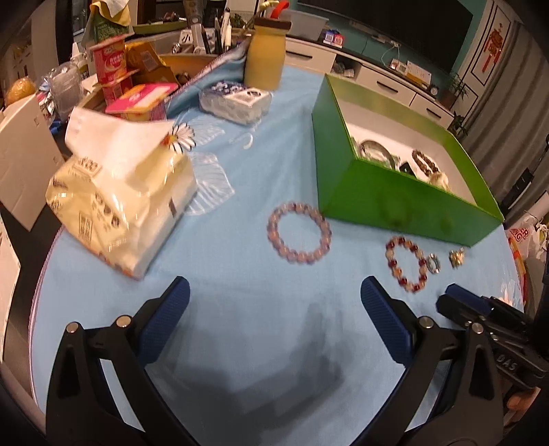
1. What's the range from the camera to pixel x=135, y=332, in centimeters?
5.8 centimeters
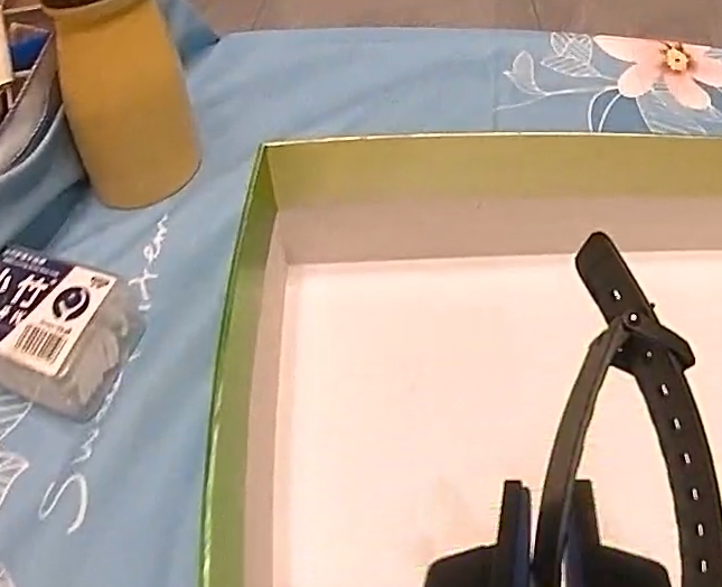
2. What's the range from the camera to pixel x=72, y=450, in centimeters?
27.2 centimeters
